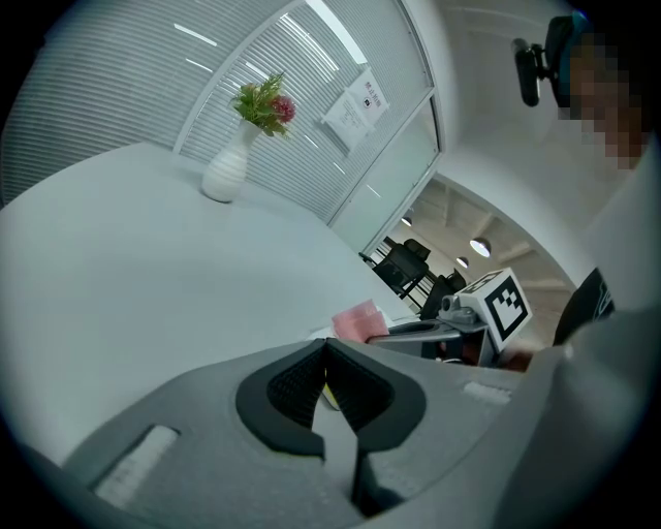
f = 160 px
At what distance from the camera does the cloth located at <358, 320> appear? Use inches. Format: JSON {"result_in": 7.1}
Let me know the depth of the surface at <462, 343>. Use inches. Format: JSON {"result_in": 4.9}
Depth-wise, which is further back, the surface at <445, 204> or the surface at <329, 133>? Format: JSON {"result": "surface at <445, 204>"}
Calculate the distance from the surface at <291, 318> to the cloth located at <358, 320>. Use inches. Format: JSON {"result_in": 3.5}
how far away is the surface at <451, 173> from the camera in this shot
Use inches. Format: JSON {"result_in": 63.6}
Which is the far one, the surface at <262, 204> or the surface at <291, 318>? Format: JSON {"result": "surface at <262, 204>"}
